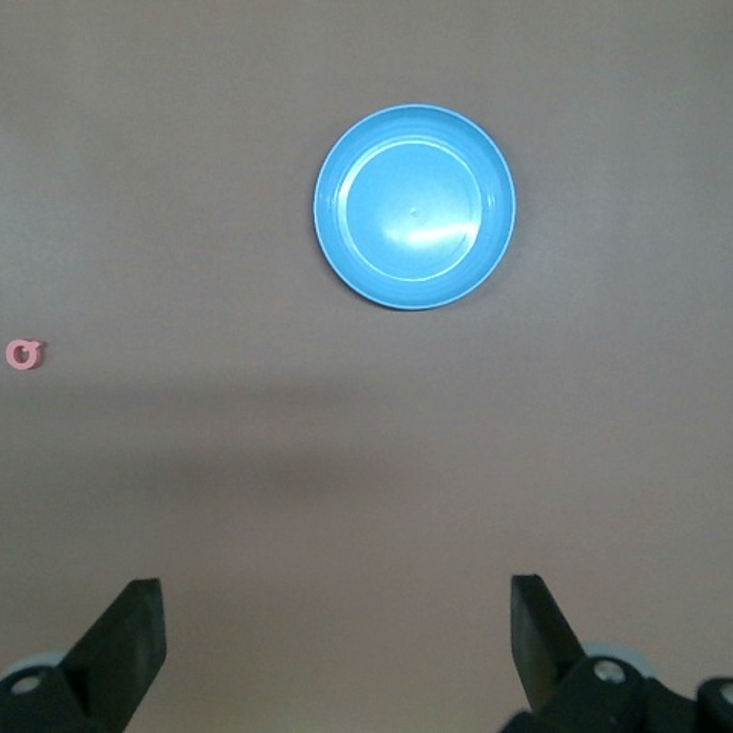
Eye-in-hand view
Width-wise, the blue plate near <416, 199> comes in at 197 millimetres.
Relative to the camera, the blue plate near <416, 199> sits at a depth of 592 millimetres.
